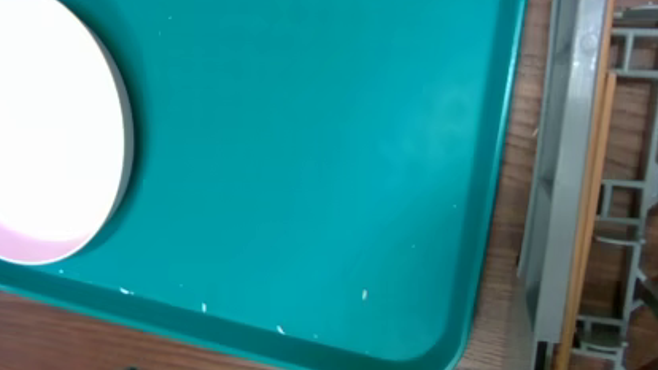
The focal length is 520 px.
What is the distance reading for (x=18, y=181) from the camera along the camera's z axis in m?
0.386

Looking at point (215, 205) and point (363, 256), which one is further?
point (215, 205)

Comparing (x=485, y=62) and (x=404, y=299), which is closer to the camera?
(x=485, y=62)

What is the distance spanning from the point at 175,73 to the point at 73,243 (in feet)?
0.444

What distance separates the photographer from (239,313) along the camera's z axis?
340 millimetres

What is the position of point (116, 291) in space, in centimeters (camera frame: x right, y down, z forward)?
(-14.9, 7.6, 37.2)

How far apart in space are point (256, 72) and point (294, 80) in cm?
2.5

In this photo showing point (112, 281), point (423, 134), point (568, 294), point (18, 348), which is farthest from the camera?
point (18, 348)

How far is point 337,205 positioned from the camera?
0.308 m

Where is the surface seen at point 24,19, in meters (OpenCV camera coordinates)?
(-0.200, -0.109, 0.360)

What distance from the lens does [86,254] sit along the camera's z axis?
378mm

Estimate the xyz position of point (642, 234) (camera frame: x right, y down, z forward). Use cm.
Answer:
(15.3, 2.4, 23.9)

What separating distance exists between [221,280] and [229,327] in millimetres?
32

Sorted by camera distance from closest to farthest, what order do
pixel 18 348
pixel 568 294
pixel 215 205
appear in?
pixel 568 294 → pixel 215 205 → pixel 18 348

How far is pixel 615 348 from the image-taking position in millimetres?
248

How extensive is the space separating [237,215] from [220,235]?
1.9 cm

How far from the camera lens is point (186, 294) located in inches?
13.86

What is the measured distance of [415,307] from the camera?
29.7cm

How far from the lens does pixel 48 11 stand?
348 millimetres

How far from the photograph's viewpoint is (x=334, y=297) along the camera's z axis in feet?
1.033

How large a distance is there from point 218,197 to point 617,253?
235mm

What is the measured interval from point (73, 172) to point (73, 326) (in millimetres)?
118

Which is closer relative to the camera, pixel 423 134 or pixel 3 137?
pixel 423 134
